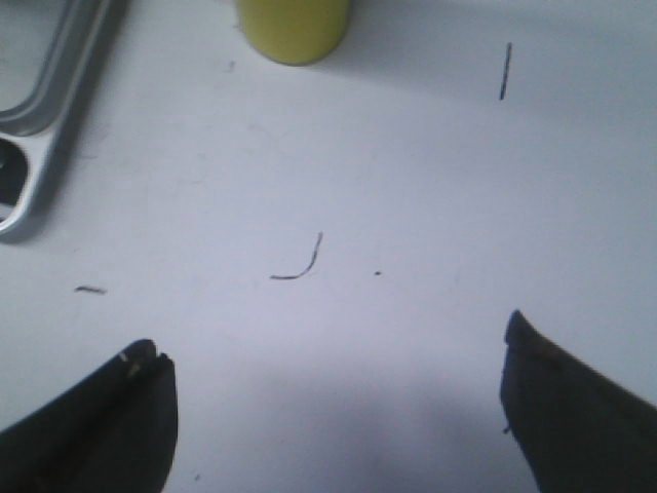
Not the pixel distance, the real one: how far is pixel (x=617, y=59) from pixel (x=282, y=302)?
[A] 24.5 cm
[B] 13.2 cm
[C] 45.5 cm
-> [A] 24.5 cm
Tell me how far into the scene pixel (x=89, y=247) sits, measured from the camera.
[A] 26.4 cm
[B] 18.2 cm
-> [A] 26.4 cm
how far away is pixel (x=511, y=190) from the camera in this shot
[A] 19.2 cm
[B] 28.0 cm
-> [B] 28.0 cm
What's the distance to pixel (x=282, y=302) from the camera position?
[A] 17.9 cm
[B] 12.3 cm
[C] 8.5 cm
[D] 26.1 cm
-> [D] 26.1 cm
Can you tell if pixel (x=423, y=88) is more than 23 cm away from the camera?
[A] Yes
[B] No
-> [A] Yes
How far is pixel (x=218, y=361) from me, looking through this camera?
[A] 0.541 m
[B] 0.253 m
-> [B] 0.253 m
